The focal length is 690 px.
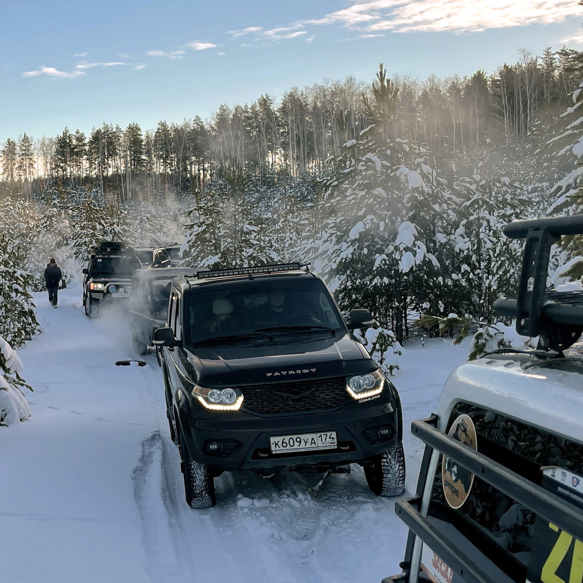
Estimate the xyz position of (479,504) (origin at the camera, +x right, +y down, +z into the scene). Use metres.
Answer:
(0.52, 0.59, 1.97)

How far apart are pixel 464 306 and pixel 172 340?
10.5 metres

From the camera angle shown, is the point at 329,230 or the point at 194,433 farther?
the point at 329,230

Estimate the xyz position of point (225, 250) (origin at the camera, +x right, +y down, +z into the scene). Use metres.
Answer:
(-1.95, -1.22, 20.06)

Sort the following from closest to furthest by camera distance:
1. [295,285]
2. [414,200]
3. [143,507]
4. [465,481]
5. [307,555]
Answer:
[465,481]
[307,555]
[143,507]
[295,285]
[414,200]

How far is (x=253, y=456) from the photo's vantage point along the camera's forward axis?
5875 millimetres

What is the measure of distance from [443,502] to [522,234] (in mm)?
871

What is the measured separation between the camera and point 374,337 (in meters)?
11.9

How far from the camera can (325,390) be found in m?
6.04

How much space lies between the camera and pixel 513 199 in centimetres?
2335

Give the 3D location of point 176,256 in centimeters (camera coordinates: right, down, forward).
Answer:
(-454, -137, 2684)

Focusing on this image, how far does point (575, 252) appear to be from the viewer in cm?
846

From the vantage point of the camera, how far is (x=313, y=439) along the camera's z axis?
232 inches

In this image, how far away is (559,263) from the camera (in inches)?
473

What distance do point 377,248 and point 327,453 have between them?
34.0ft

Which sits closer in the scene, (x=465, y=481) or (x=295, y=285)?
(x=465, y=481)

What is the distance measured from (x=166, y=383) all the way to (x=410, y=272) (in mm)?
8294

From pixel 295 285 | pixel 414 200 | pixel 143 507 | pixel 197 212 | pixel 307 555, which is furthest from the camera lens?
pixel 197 212

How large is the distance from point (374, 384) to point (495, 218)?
15020mm

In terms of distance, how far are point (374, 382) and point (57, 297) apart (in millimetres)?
25374

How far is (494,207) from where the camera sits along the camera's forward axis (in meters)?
19.5

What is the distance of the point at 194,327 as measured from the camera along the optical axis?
724 cm
